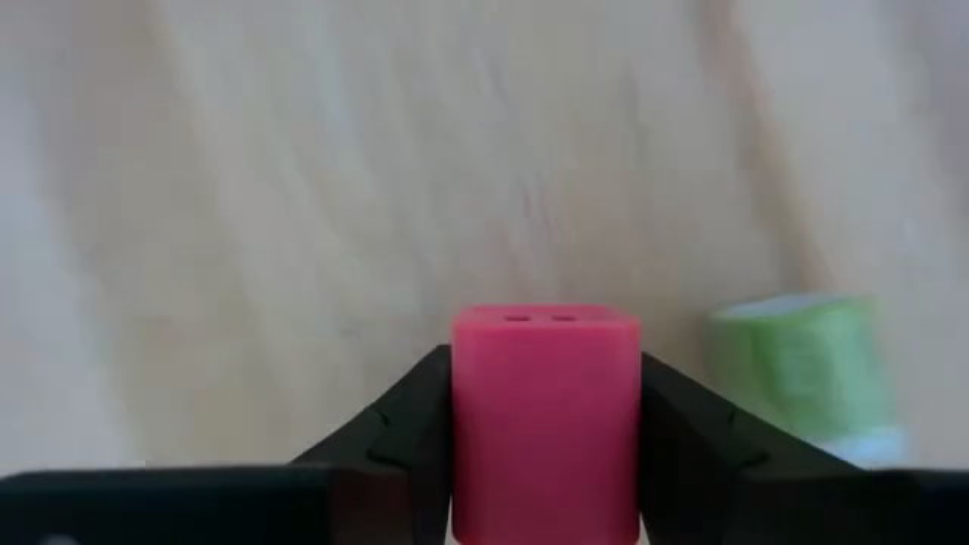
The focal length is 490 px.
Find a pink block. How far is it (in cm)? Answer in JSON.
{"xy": [542, 358], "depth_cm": 8.0}
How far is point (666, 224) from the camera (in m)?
0.13
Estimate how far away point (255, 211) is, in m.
0.14
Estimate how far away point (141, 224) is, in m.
0.14
